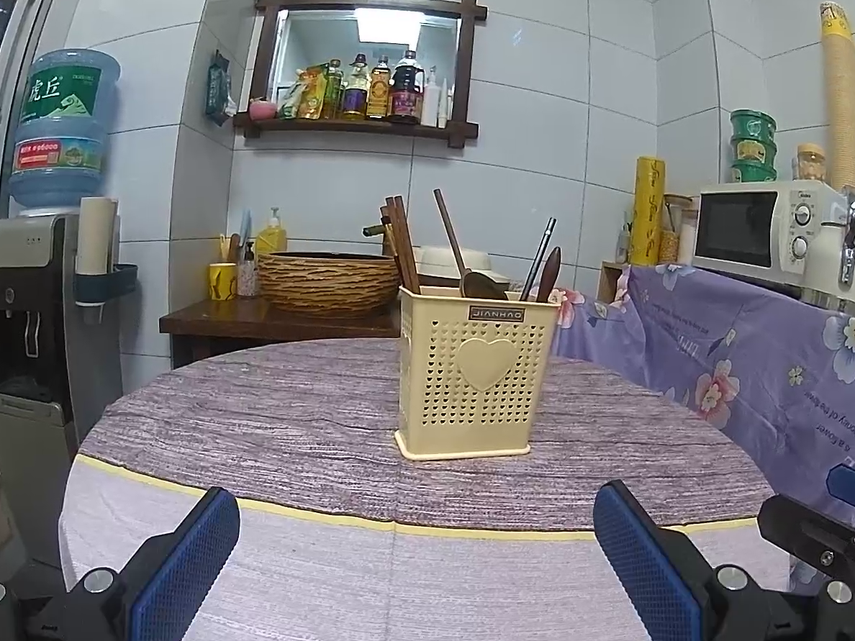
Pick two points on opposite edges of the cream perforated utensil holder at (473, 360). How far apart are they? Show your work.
Real size ≈ 13.7 cm
Edge pixels: (400, 372), (543, 378)
Apparent size = √((543 - 400)² + (378 - 372)²) = 143 px
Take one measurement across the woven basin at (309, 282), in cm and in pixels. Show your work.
Real size ≈ 13.9 cm
Edge pixels: (326, 313), (329, 252)
Apparent size = √((329 - 326)² + (313 - 252)²) = 61 px
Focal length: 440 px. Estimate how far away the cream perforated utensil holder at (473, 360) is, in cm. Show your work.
Depth = focal length × real size / apparent size = 440 × 13.7 / 143 = 42.2 cm
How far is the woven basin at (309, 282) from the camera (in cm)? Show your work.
Depth = focal length × real size / apparent size = 440 × 13.9 / 61 = 100.3 cm
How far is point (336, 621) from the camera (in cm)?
21.2
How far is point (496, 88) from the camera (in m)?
1.247
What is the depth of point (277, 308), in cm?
111.0
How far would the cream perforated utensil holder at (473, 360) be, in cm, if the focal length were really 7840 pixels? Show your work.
Depth = focal length × real size / apparent size = 7840 × 13.7 / 143 = 751.1 cm
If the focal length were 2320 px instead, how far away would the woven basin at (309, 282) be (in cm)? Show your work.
Depth = focal length × real size / apparent size = 2320 × 13.9 / 61 = 528.7 cm
